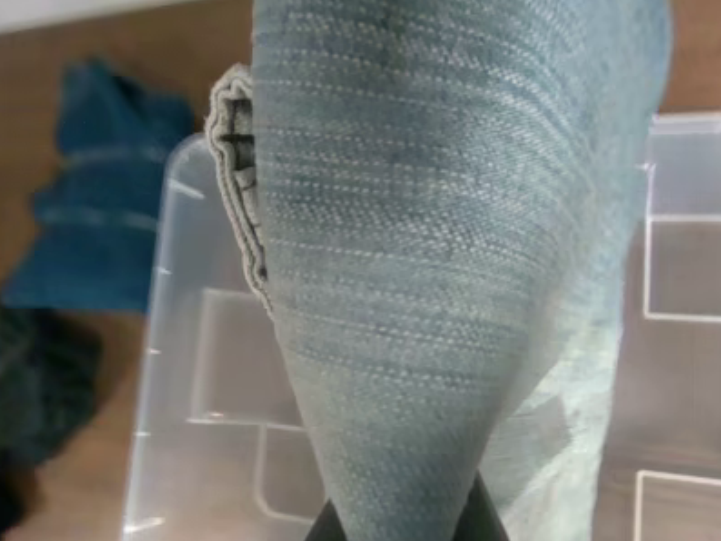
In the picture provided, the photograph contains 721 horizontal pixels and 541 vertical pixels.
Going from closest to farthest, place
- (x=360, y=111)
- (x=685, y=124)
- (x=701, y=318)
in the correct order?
(x=360, y=111)
(x=685, y=124)
(x=701, y=318)

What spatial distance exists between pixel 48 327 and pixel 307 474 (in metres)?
0.280

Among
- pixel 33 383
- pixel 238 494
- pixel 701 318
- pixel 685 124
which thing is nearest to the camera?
pixel 685 124

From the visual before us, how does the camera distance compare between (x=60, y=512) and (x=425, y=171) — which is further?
(x=60, y=512)

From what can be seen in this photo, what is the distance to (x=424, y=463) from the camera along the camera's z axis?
0.227 ft

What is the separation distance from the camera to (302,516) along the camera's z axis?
454 millimetres

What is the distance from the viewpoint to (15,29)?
0.675 metres

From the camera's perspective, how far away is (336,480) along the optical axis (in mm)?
71

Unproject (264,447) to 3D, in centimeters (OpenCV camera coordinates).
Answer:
(-7.8, 14.3, 47.5)

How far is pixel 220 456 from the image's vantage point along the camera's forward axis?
1.596 ft

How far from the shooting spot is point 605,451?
39.1 cm

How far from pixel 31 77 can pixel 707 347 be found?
69.8 cm

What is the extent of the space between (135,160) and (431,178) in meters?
0.495

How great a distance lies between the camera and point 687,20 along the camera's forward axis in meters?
0.427

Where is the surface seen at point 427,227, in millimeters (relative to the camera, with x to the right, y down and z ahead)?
(8, -5, 66)

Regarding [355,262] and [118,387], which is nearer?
[355,262]

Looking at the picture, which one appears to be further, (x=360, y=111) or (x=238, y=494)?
(x=238, y=494)

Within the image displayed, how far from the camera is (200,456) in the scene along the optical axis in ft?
1.274

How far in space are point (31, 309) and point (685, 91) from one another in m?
0.578

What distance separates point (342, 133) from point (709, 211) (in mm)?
407

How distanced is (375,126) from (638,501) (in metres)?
0.401

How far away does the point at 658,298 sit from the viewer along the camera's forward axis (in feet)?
1.305

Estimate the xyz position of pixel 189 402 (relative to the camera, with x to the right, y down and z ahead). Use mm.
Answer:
(-111, 86, 385)
